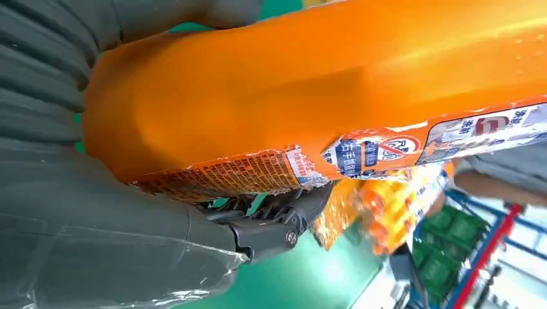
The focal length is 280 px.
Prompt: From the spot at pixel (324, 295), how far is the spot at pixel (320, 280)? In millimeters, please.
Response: Around 65 mm.

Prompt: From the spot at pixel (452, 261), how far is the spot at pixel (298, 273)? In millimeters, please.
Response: Around 2648 mm.

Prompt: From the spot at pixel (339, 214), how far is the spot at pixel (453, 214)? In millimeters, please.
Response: Around 2969 mm.

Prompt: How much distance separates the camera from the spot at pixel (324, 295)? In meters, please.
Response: 0.60 m from the camera.

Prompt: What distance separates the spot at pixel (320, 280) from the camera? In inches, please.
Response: Close to 22 in.

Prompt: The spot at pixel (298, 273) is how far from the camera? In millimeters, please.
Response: Approximately 492 mm.

